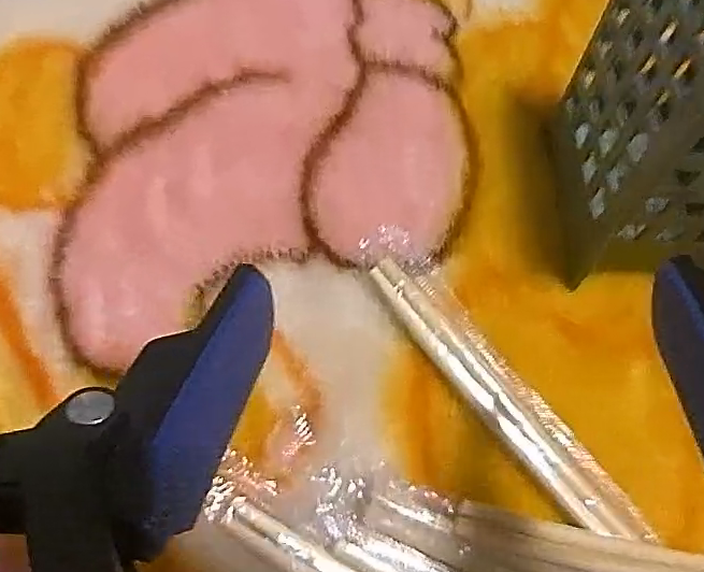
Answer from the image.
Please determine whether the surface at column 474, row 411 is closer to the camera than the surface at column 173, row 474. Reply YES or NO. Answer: NO
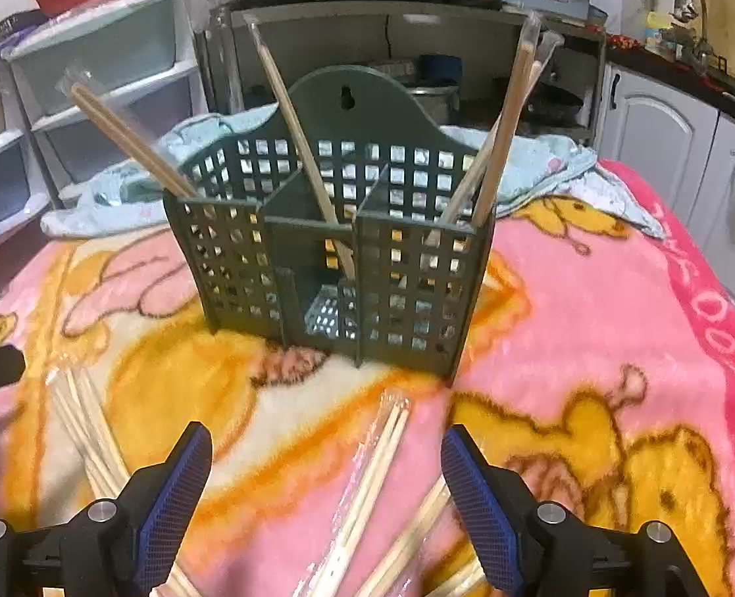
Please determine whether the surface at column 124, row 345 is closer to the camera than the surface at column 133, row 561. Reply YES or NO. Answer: NO
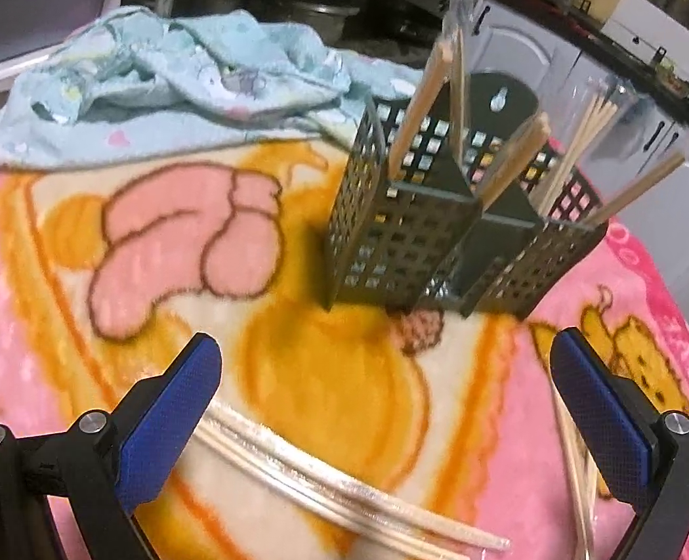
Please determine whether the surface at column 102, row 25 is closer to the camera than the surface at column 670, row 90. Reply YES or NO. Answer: YES
